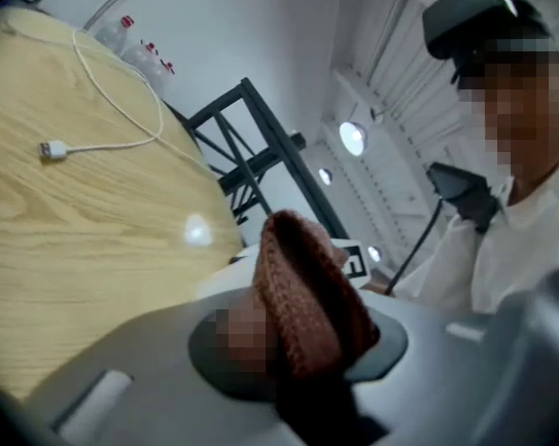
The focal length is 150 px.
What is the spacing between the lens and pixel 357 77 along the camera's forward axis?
182.5 cm

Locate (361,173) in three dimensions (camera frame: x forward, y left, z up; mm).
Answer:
(3516, -2095, 1256)

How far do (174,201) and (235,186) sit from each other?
4.389 ft

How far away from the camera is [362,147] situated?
170.7 centimetres

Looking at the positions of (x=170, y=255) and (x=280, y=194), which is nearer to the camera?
(x=170, y=255)

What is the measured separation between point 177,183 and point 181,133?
0.591 ft

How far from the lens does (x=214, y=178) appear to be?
1.281ft

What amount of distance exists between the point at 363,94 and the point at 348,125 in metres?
0.99

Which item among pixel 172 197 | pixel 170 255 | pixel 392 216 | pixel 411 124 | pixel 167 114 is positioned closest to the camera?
pixel 170 255

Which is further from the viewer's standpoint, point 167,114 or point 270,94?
point 270,94

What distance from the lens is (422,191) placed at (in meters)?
1.91

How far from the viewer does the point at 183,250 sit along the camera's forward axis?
0.19 meters

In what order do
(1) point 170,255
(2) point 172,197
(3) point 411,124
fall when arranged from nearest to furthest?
1. (1) point 170,255
2. (2) point 172,197
3. (3) point 411,124

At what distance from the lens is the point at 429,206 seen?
75.58 inches

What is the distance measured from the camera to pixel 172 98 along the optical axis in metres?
1.37

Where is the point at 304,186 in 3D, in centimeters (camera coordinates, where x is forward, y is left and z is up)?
(60.9, -9.9, 14.8)

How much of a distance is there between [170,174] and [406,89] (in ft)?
9.22

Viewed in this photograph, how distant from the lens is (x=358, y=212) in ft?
13.88

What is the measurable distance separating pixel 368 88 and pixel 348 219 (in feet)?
10.76

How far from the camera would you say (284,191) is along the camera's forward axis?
12.709 ft

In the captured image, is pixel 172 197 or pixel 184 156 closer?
pixel 172 197

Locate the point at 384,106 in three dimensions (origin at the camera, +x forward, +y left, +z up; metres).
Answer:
(1.834, -1.733, 1.929)

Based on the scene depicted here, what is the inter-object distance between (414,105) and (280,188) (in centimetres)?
321.7
